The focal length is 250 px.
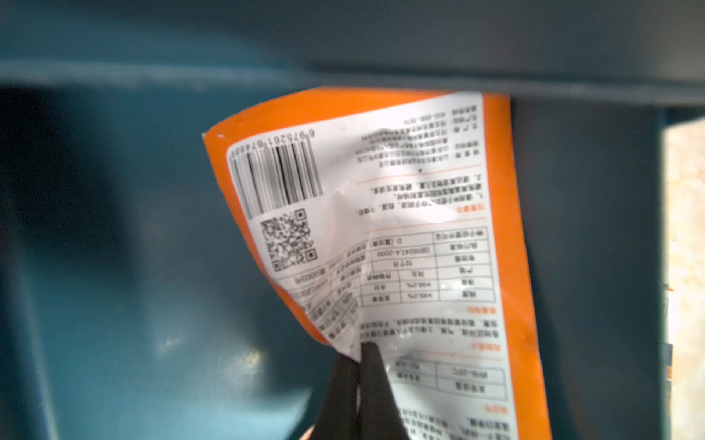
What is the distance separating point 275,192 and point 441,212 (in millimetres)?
66

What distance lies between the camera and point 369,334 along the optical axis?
105 mm

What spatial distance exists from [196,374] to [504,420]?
129 millimetres

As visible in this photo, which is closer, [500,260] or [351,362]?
[351,362]

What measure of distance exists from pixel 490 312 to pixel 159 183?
0.447 ft

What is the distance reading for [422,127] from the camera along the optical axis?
0.093 m

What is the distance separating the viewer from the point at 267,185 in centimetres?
9.4

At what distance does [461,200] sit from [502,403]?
80 millimetres

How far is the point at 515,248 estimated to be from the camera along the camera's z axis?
0.334 ft

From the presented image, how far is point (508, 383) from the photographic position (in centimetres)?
10.1

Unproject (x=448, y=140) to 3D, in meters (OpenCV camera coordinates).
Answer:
(0.036, -0.027, 0.093)

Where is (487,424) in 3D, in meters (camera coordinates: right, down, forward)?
(0.054, 0.079, 0.100)

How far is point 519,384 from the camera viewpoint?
0.332 ft

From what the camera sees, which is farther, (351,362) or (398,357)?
(398,357)

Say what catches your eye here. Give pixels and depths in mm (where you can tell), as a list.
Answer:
- orange-bordered seed bag (400,213): 100 mm
- teal drawer (134,266)

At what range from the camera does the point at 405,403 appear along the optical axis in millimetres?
102

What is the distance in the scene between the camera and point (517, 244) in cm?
10.2
